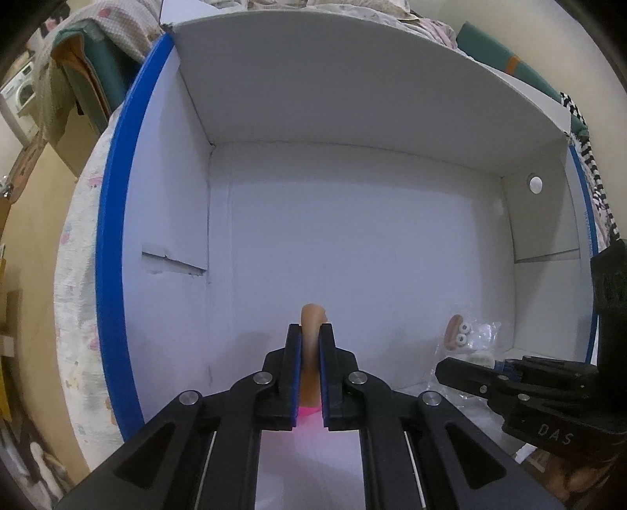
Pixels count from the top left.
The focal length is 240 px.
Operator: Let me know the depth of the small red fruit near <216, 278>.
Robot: I can't see the small red fruit here.
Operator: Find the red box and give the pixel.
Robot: I'd need a view that shows the red box, and this one doesn't.
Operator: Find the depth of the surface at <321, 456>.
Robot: 5.8 inches
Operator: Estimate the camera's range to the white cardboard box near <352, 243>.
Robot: 7.3 inches
